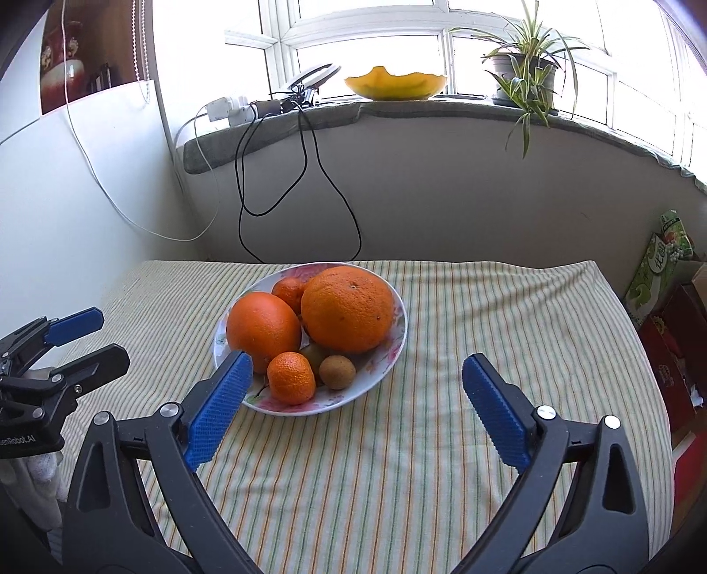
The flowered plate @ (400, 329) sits 218 millimeters from the camera.
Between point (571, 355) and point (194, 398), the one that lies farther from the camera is point (571, 355).
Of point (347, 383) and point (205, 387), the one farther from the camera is point (347, 383).
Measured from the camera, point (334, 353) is 208 millimeters away.
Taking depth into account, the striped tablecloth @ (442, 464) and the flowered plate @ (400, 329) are 114 millimeters apart.
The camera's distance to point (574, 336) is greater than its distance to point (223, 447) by 37 millimeters.
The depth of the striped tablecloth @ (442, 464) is 150 millimeters.
